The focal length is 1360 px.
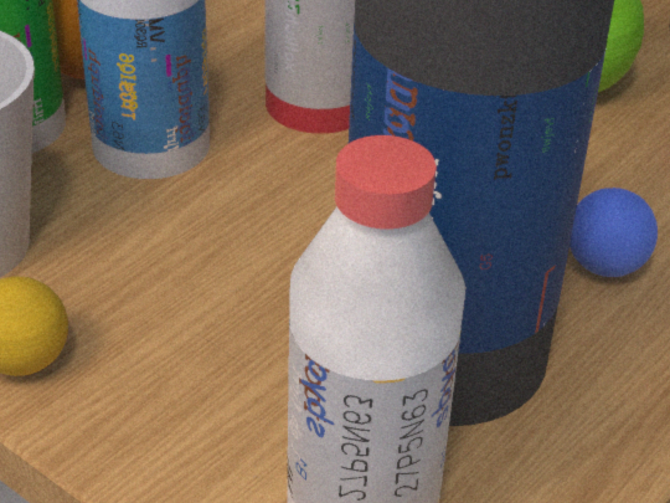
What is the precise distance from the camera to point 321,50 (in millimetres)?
662

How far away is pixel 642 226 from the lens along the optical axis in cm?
58.9

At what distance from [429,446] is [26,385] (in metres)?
0.182

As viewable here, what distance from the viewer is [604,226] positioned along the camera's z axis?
23.13 inches

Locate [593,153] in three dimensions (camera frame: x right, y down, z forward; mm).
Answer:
(131, -50, 688)

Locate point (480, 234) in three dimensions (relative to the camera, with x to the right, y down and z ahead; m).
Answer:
(0.051, -0.006, 0.477)

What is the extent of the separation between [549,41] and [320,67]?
250mm

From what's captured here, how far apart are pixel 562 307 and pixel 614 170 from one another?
11.1 cm

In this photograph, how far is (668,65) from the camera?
75.6 centimetres

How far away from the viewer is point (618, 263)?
592 mm

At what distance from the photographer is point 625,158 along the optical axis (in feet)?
2.249

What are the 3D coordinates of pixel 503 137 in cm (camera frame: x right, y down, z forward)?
(5.6, -3.8, 45.1)

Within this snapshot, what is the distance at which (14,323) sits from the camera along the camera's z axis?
0.527 m

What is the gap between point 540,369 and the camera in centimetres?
54.7

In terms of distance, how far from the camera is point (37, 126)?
666 mm
